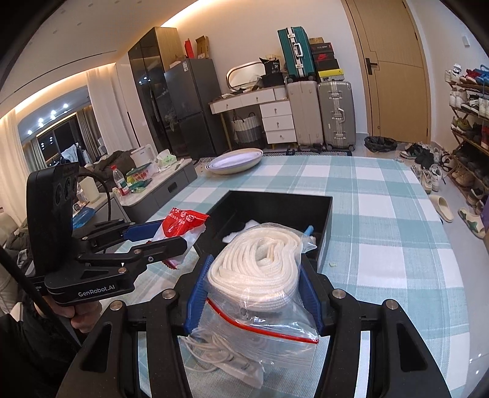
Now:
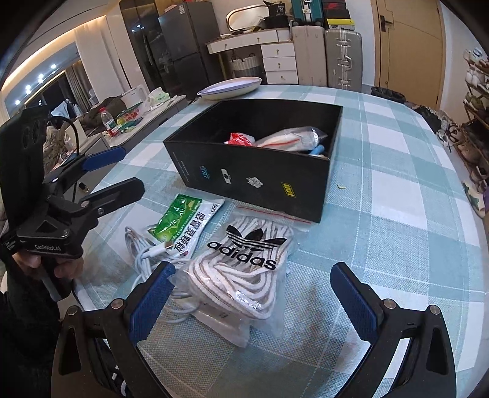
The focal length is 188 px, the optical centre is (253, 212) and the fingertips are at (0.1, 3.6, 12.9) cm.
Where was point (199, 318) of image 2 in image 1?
[225, 370]
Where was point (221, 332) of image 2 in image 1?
[242, 378]
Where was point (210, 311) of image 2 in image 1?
[233, 365]
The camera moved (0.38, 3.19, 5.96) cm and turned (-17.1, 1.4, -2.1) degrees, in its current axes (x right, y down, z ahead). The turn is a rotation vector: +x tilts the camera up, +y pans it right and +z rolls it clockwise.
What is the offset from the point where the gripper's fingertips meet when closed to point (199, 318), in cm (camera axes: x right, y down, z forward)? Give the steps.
Same point in image 1: (225, 370)
Lens distortion: too large to triangulate
Depth by eye: about 12.7 cm
Right of the camera: about -4.3 cm
Down from the camera: about 8.3 cm
From the fingertips = (right, down, depth) - fingertips = (-4.3, 8.3, 12.7) - (0.1, 3.6, 12.9) = (-4.4, 4.7, -0.2) cm
Between the fingers? no
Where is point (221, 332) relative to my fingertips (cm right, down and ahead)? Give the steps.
Same point in image 1: (242, 378)
Lens distortion: too large to triangulate
Depth by eye: about 11.5 cm
Right of the camera: about -2.3 cm
Down from the camera: about 8.7 cm
From the fingertips = (right, down, depth) - fingertips = (-2.3, 8.7, 11.5) - (0.1, 3.6, 12.9) = (-2.4, 5.1, -1.4) cm
Between the fingers? no
